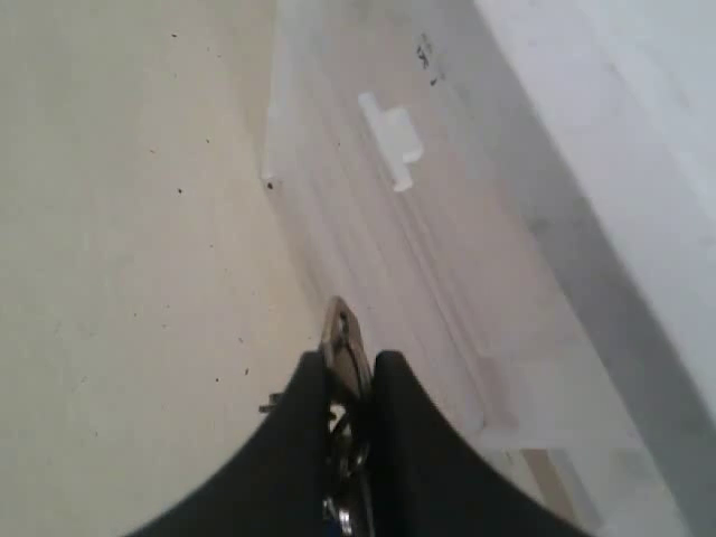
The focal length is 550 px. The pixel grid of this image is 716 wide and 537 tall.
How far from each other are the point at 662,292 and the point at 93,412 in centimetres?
25.5

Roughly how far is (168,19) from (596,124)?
0.326 metres

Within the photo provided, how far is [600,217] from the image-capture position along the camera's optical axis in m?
0.086

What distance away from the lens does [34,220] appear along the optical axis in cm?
28.8

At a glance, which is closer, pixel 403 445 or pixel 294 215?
pixel 403 445

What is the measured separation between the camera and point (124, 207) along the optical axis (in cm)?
30.0

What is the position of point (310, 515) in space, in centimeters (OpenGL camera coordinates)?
(-0.5, -3.1, -6.3)

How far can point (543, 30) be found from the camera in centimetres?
9.7

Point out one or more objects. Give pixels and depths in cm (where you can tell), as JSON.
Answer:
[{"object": "table", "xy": [133, 225], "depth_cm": 29.7}, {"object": "keys", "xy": [344, 337]}]

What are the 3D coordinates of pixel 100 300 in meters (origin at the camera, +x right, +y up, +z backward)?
(-0.129, -0.029, -0.279)

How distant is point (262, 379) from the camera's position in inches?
11.06

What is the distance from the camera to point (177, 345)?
10.98 inches

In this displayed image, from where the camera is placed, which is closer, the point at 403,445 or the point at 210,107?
the point at 403,445

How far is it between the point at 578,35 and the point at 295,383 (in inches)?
3.15

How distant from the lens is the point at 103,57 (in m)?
0.331

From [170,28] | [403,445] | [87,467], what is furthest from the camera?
[170,28]

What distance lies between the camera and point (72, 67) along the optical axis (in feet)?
1.067

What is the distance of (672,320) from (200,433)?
0.235m
